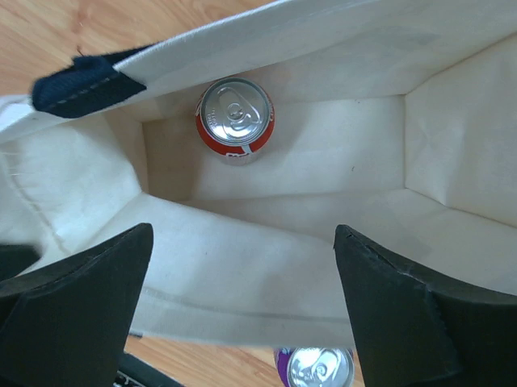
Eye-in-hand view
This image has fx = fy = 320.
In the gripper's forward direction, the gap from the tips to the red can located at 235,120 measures 11.8 cm.
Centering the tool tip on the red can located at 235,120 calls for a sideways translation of 1.0 cm left.
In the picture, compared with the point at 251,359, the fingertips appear higher.
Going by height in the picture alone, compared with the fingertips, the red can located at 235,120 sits higher.
